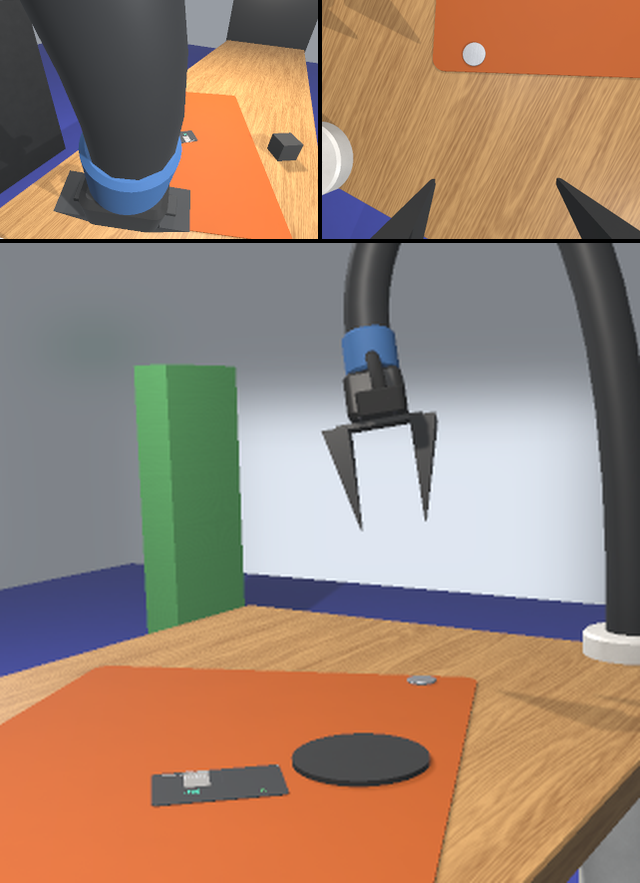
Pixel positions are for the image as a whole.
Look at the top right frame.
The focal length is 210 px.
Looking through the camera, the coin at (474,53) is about 231mm away.
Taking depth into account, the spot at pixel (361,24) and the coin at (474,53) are 145mm apart.
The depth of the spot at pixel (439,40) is 239mm.
